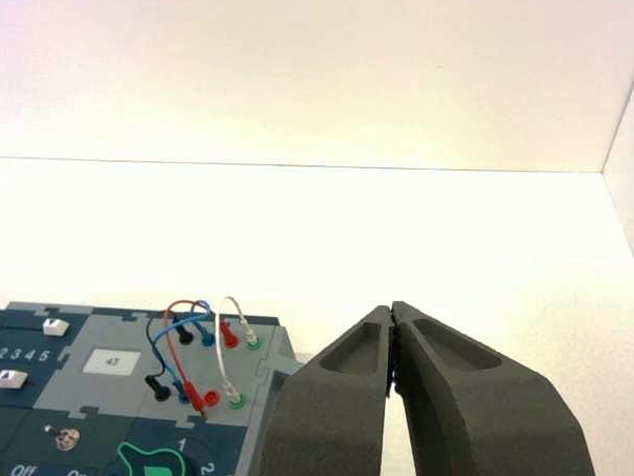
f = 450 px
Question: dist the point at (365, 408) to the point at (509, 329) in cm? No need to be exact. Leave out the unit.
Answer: 48

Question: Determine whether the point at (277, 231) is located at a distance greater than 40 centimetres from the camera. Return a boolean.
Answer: true

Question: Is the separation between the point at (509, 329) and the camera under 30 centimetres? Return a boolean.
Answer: false

